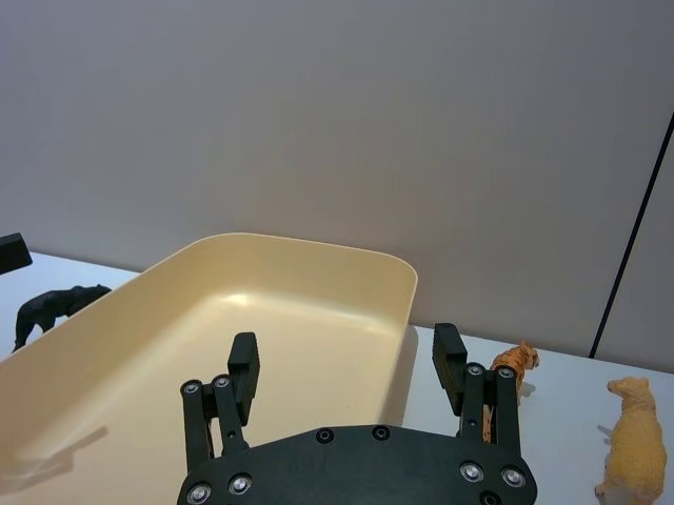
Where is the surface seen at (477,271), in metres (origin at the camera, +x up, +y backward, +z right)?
(-0.020, -0.426, 0.142)

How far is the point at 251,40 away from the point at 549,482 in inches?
18.07

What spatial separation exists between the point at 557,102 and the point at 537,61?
38 millimetres

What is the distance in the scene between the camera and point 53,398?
0.315 meters

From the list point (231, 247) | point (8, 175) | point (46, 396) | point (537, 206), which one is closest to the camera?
point (46, 396)

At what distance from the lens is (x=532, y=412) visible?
36.1 cm

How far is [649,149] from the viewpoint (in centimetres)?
34.1

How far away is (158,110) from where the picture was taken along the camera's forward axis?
0.457m

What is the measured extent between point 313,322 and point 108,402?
206 mm

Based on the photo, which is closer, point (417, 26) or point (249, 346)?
point (249, 346)

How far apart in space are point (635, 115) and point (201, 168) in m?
0.422

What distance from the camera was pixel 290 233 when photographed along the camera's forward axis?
47.2 centimetres

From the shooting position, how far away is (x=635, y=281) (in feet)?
1.260

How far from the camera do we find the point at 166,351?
407 mm

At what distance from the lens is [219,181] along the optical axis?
0.470 metres

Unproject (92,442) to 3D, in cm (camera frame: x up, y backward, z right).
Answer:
(-14.8, -31.8, -19.2)

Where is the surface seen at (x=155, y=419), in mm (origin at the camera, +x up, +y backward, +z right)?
(-138, -338, -151)

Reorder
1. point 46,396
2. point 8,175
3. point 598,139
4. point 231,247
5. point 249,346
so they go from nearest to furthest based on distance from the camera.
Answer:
point 249,346, point 46,396, point 598,139, point 231,247, point 8,175

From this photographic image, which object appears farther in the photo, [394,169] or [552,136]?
[394,169]

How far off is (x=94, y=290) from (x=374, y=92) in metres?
0.347

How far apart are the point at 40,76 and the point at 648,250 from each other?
0.663 m

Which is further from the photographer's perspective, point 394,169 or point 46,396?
point 394,169

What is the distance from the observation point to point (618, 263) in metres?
0.383
